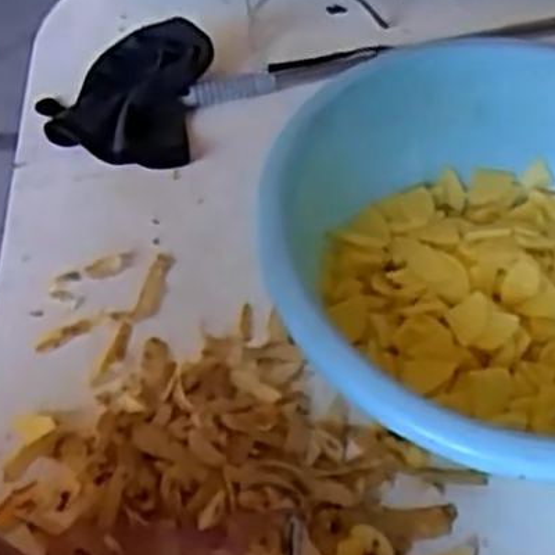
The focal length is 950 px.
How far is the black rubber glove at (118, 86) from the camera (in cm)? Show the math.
Opposite edges: (35, 107), (188, 107)
Actual size: about 13.0 cm
Size in the image = 188 - 35 = 153 px
Depth = focal length * actual size / size in the image = 950 * 13.0 / 153 = 80.7 cm
